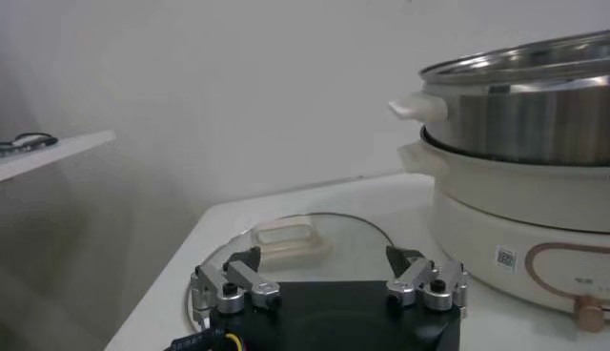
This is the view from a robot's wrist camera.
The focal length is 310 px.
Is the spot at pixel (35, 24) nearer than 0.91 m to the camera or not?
yes
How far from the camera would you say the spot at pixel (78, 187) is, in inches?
Depth: 28.1 in.
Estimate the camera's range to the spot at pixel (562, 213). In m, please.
I'd say 0.245 m.
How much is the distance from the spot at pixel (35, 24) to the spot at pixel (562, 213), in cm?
Straight line: 85.8 cm.
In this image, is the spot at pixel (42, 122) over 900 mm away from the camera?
no
